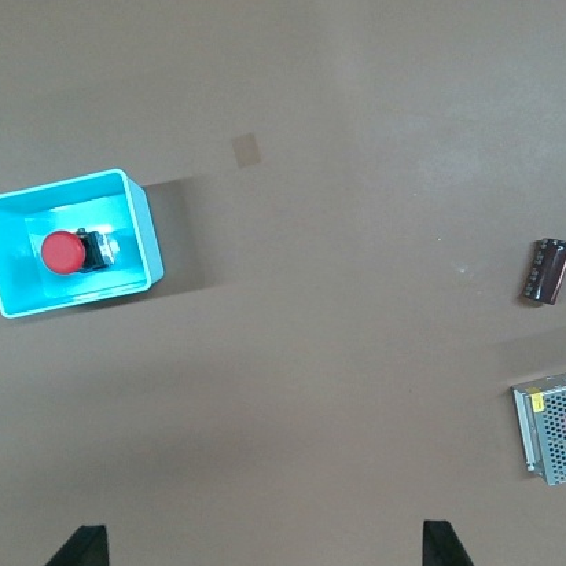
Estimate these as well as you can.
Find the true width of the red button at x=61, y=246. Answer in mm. 37 mm
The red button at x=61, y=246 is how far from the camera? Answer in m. 0.466 m
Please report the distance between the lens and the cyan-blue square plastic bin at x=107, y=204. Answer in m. 0.533 m
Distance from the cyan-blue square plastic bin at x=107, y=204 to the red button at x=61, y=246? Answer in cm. 8.7 cm
